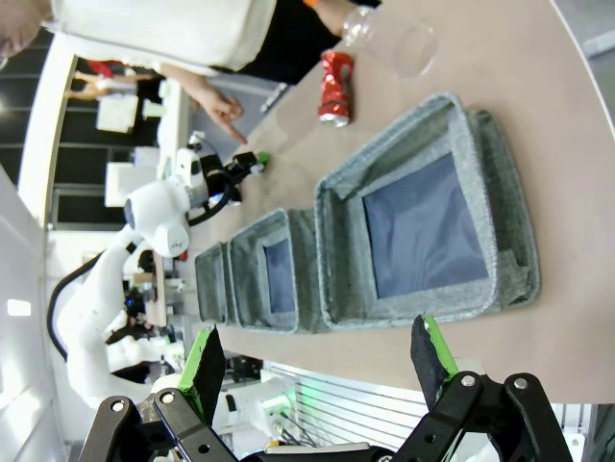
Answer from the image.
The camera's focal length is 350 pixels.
Let me know whether point (582, 75) is farther from the camera than 50 centimetres. (yes/no)
=> No.
Point (405, 251) is how far from the camera? Use a full sentence.
=> The camera sees point (405, 251) at a depth of 45.8 centimetres.
I need to know: is point (47, 43) over 330 centimetres from the camera? (yes/no)
=> Yes.
How much larger is the depth of point (360, 297) than that of point (553, 160)? Use a full sentence.
=> With point (553, 160) set to zero depth, point (360, 297) sits at 23.5 centimetres.
Check: point (79, 128) nearer than 300 centimetres to camera? (yes/no)
=> No.
Find the distance between point (517, 184) and the camera. Use a full sentence.
=> The image puts point (517, 184) at a depth of 31.8 centimetres.
How far is point (360, 297) away from point (553, 160)? Use a full sentence.
=> distance from point (360, 297) to point (553, 160) is roughly 33.3 centimetres
How distant is point (517, 184) from point (582, 75)? Use a full sentence.
=> The Euclidean distance from point (582, 75) to point (517, 184) measures 14.3 centimetres.
